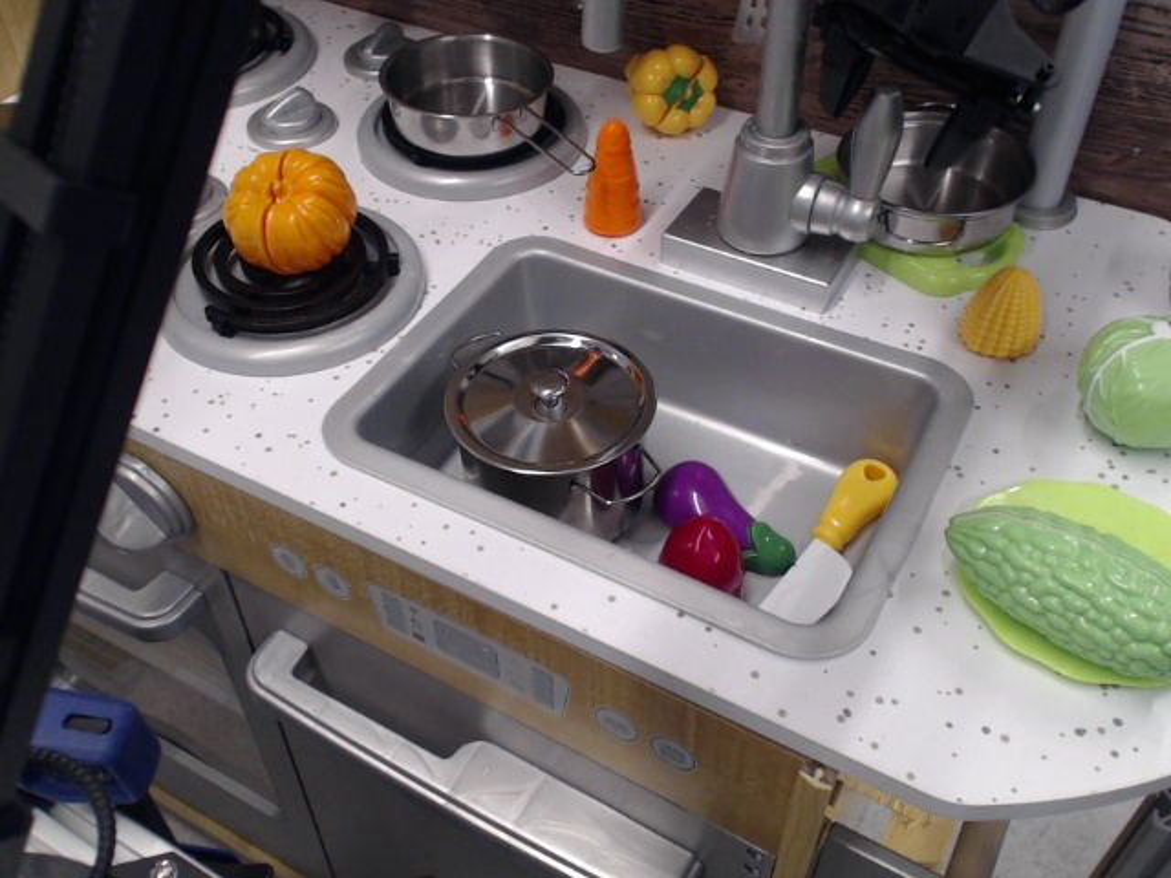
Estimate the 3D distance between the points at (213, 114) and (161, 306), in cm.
3.1
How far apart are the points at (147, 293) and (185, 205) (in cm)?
1.5
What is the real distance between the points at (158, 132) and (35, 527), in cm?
6.5
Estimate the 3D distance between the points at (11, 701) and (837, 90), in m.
0.42
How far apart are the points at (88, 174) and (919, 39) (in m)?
0.38
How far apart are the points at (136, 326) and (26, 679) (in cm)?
6.6
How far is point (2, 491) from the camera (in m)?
0.17
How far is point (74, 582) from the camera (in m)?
0.19
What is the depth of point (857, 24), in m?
0.47
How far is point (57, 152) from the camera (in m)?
0.16
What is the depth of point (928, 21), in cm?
44.1
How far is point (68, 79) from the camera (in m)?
0.16
